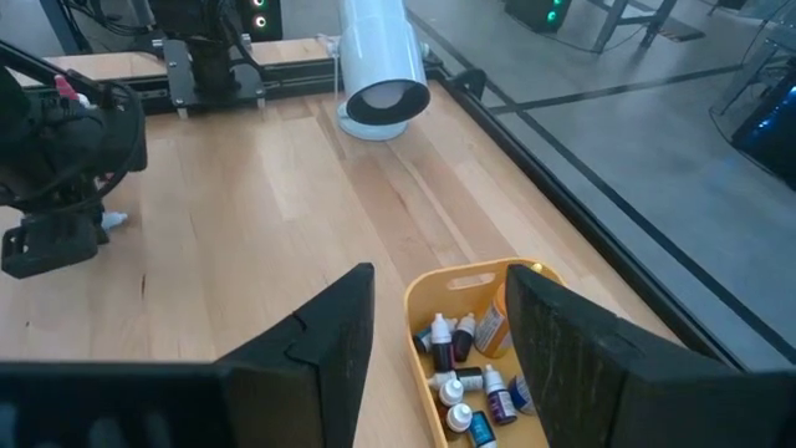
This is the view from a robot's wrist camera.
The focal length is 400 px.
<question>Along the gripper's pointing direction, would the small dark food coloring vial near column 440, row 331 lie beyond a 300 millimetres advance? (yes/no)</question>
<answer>no</answer>
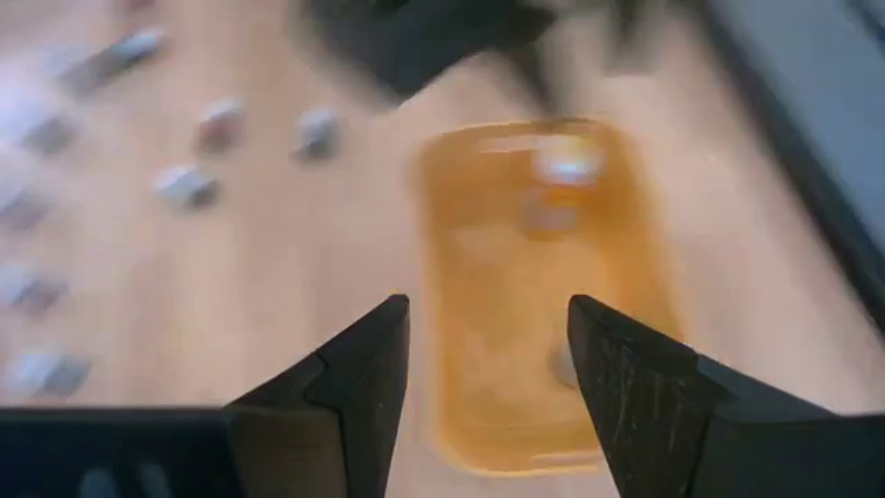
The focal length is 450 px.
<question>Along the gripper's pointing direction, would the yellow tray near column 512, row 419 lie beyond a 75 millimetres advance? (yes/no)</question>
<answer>yes</answer>
